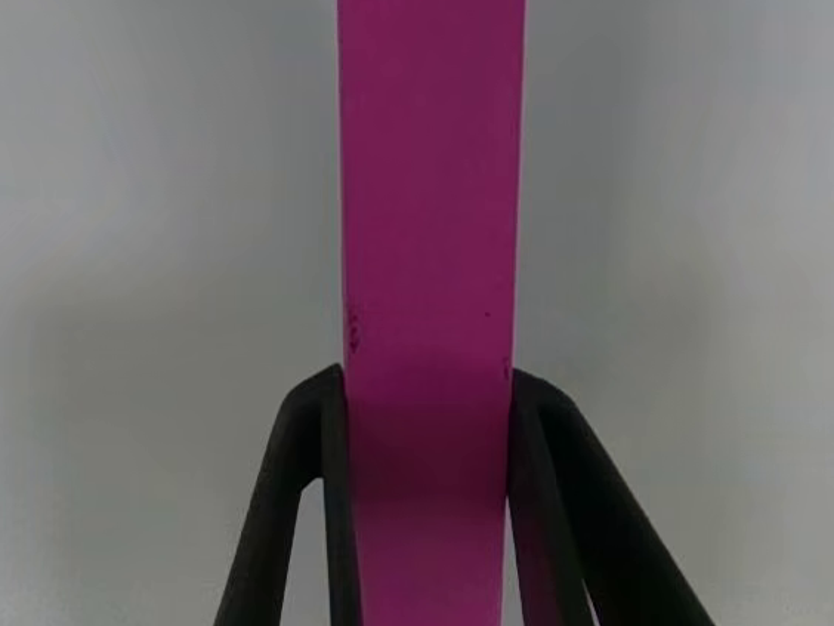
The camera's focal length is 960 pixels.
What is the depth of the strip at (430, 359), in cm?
11.6
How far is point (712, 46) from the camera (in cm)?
13.8
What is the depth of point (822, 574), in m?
0.15
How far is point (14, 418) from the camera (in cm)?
14.6
